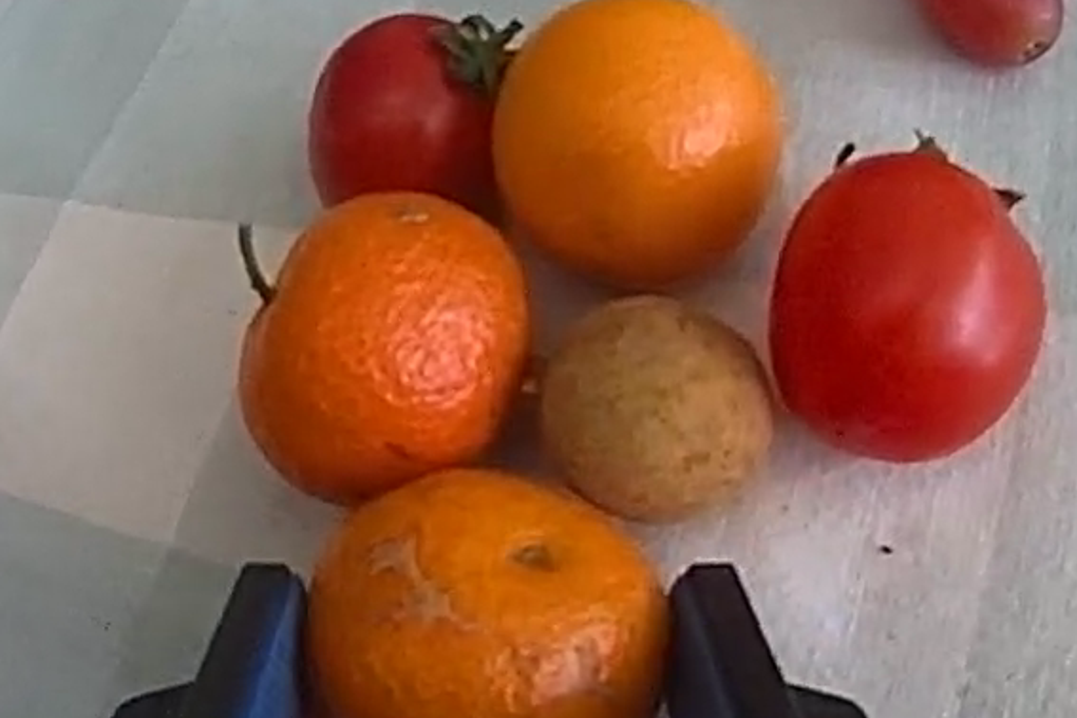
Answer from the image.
Which way along the image's horizontal axis does the small greenish-brown fruit @ <648, 394> need to go to meet the large red tomato @ <903, 291>? Reply with left or right.
right

On the screen, to get to the small greenish-brown fruit @ <648, 394>, which vertical direction does the rough-skinned orange @ <479, 616> need to take?
up

Would a person carrying the large red tomato @ <903, 291> over to the rough-skinned orange @ <479, 616> have to move it toward the right or the left side of the photo?
left

Does the small greenish-brown fruit @ <648, 394> have a width larger than 5 centimetres?
no

To bring the rough-skinned orange @ <479, 616> over to the large red tomato @ <903, 291>, does the robot need to move it down or up in the image?
up

